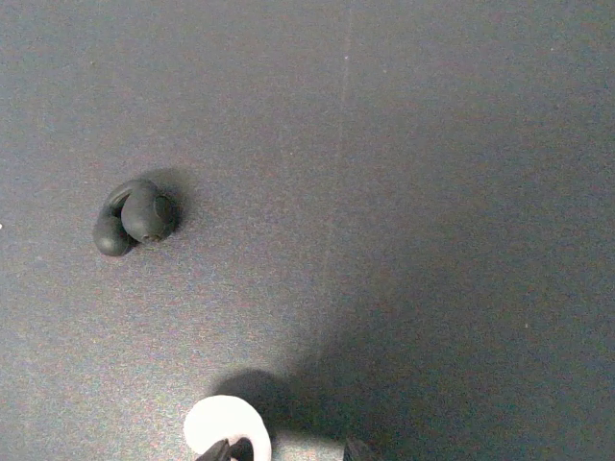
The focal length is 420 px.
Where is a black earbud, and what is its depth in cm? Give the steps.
Position in the image: (137, 213)
Edge pixels: (93, 231), (171, 200)
Apparent size = sqrt((171 - 93)^2 + (231 - 200)^2) = 84 px
Physical size: about 2.5 cm
Depth = focal length * physical size / apparent size = 420 * 2.5 / 84 = 12.5 cm
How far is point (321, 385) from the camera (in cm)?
11.4
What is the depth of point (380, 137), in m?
0.116
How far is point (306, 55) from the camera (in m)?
0.124
